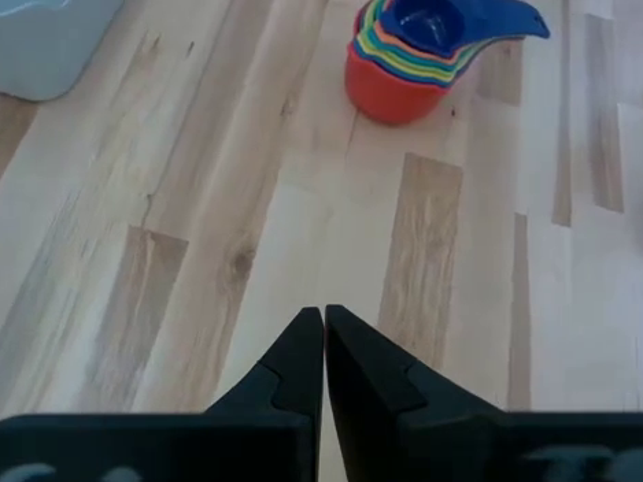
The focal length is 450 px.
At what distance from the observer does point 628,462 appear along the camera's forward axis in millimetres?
38

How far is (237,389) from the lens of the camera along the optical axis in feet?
0.212

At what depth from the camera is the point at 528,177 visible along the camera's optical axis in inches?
14.00

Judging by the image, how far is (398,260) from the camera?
1.005ft

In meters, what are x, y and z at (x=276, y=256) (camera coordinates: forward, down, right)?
(0.289, 0.010, -0.030)

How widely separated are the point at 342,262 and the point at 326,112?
0.394 feet

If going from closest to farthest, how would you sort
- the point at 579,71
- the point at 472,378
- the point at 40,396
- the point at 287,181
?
the point at 40,396
the point at 472,378
the point at 287,181
the point at 579,71

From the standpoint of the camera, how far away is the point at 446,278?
30.9cm

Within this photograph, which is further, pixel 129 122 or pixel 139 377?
pixel 129 122

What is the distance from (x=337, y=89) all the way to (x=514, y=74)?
0.159 metres

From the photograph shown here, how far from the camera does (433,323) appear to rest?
0.967 feet

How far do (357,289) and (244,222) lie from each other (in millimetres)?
86

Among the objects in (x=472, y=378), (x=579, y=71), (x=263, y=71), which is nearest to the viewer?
(x=472, y=378)

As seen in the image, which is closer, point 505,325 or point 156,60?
point 505,325

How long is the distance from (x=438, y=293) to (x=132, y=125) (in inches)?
9.50

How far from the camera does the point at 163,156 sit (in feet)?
0.984

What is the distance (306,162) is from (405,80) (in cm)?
8.6

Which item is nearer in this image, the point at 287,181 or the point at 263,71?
the point at 287,181

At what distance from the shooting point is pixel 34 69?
268 millimetres

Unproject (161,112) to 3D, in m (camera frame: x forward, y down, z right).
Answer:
(0.312, -0.093, -0.116)

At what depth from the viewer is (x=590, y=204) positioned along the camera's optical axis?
1.171ft

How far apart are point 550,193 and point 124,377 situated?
0.327 metres

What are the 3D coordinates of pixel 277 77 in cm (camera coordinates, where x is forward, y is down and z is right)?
(34.4, -12.7, -3.5)
